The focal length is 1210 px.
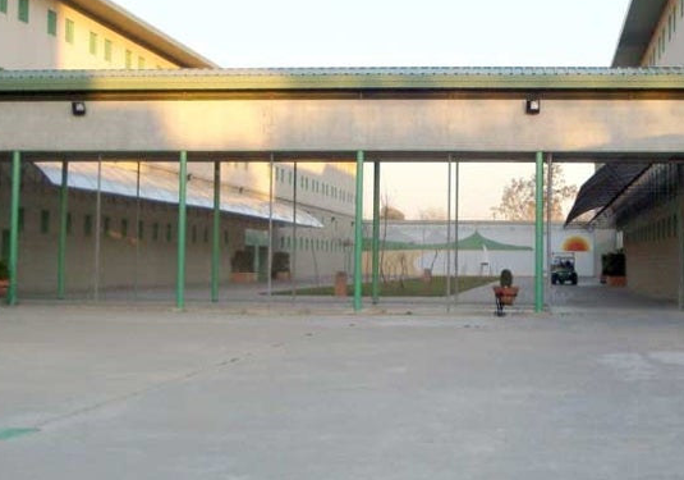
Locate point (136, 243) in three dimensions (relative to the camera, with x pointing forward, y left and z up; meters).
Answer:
(41.87, 6.88, -0.09)

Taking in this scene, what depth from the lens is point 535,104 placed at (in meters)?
27.7

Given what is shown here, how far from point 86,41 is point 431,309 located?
1017 inches

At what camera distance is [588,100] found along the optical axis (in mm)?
27727

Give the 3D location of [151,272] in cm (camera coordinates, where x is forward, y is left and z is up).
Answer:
(4375, 665, -108)

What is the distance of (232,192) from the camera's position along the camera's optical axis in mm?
46361

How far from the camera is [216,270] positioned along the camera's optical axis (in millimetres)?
32739

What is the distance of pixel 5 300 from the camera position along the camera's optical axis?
32.2 metres

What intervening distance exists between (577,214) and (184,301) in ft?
96.4

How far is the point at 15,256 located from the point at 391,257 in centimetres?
1330

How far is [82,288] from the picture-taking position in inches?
1608

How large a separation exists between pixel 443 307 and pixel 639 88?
306 inches

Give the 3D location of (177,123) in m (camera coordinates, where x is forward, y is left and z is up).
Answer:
(30.04, 4.01, 2.86)

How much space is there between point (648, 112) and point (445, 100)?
15.7 ft

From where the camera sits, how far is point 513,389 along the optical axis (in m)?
13.1

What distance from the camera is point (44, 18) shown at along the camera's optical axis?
1845 inches

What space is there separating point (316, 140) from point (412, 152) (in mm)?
2320

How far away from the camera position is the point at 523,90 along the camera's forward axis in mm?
27848
